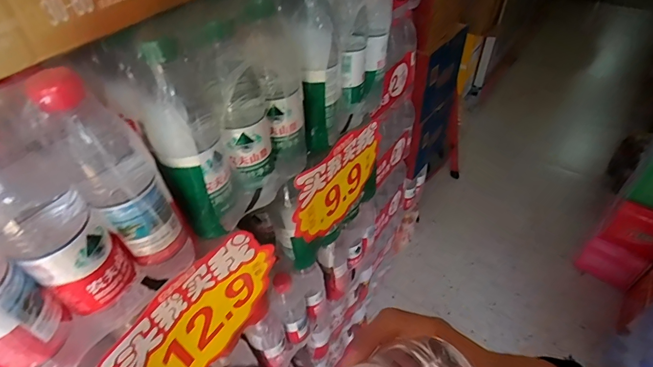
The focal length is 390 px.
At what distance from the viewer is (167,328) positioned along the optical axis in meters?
0.43

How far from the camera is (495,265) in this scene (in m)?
1.64

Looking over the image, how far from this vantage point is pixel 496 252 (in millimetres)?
1703

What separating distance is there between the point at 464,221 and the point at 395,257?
0.43m

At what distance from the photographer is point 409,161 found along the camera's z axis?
123.7 centimetres

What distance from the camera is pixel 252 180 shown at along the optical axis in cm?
44.6

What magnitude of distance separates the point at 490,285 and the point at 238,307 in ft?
4.36

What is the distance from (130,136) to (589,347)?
1.77 meters

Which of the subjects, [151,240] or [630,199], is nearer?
[151,240]

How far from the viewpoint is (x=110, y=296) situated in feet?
1.13

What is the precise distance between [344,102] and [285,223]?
0.640ft

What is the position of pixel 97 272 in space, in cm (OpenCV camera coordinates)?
(-18.8, 7.3, 32.5)

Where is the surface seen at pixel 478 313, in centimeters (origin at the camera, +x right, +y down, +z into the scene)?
(58.5, 50.0, 148.1)

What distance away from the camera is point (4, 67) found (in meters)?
0.27

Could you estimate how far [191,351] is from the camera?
47.5cm

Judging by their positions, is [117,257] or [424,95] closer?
[117,257]

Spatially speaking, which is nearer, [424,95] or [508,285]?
[424,95]

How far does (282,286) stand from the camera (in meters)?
0.68

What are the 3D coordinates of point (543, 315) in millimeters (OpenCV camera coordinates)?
(865, 526, 1533)

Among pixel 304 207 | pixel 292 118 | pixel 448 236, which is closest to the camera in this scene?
pixel 292 118

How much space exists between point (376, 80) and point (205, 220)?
32.5 cm

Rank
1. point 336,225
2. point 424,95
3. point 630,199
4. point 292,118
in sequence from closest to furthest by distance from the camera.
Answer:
1. point 292,118
2. point 336,225
3. point 424,95
4. point 630,199

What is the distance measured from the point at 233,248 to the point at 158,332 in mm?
116
